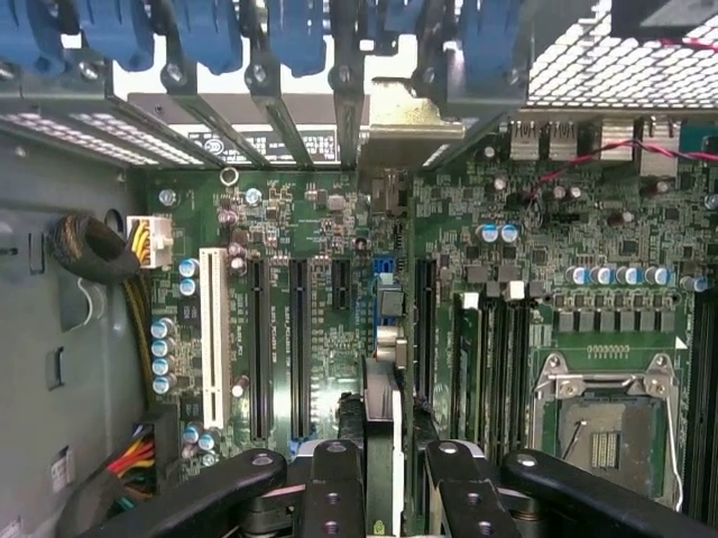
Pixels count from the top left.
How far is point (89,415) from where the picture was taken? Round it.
approximately 0.18 metres
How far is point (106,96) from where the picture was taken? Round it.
approximately 0.11 metres
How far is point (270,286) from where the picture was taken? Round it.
approximately 0.22 metres
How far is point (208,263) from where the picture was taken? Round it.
approximately 0.20 metres
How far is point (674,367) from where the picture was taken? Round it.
approximately 0.23 metres
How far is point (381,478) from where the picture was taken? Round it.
approximately 0.12 metres
